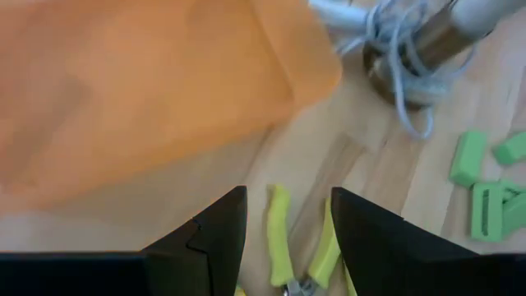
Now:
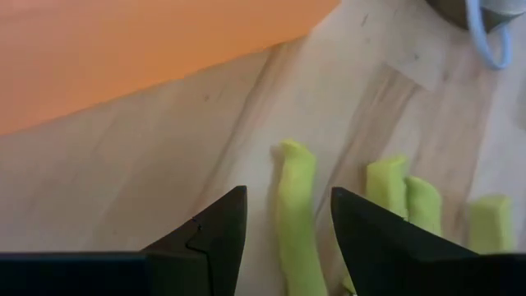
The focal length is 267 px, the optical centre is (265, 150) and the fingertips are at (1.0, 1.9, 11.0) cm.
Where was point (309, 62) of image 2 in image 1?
[292, 134]
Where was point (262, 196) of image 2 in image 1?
[259, 222]
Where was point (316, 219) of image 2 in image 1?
[290, 237]
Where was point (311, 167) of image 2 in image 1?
[288, 202]
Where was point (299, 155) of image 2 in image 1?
[281, 193]
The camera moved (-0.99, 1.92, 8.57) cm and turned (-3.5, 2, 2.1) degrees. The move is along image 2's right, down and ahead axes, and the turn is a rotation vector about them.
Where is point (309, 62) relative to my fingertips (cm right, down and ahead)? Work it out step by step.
In image 1: (292, 134)
Lens distortion: small
Corrected for the turn = (292, 134) rotated by (3.5, -2, -2.1) degrees = (282, 117)
Shift in y = 117 - 62 = 55 px
Pixels from centre = 117 - 150 = -33 px
Depth = (focal length * move down - pixels from centre * move ahead) / shift = (267 * 1.92 - (-33) * 8.57) / 55 = (512.64 - (-282.81)) / 55 = 795.45 / 55 = 14.5 cm
Right of the camera = (x - centre x) * depth / focal length = (309 - 265) * 14.5 / 267 = 2.4 cm
Down from the camera = (y - centre y) * depth / focal length = (62 - 150) * 14.5 / 267 = -4.8 cm
From the fingertips = (right, down, depth) - fingertips = (2.4, -4.8, 14.5) - (1.0, 1.9, 11.0) = (1.4, -6.7, 3.5) cm
Between the fingers? no
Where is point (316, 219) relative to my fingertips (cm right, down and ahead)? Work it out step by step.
In image 1: (290, 237)
Lens distortion: small
Corrected for the turn = (290, 237) rotated by (3.5, -2, -2.1) degrees = (283, 218)
Shift in x = 283 - 316 = -33 px
Pixels from centre = 283 - 265 = 18 px
Depth = (focal length * move right - pixels from centre * move ahead) / shift = (267 * (-0.99) - 18 * 8.57) / (-33) = (-264.33 - 154.26) / (-33) = -418.59 / (-33) = 12.7 cm
Right of the camera = (x - centre x) * depth / focal length = (316 - 265) * 12.7 / 267 = 2.4 cm
Down from the camera = (y - centre y) * depth / focal length = (219 - 150) * 12.7 / 267 = 3.3 cm
From the fingertips = (right, down, depth) - fingertips = (2.4, 3.3, 12.7) - (1.0, 1.9, 11.0) = (1.4, 1.4, 1.7) cm
Between the fingers? no
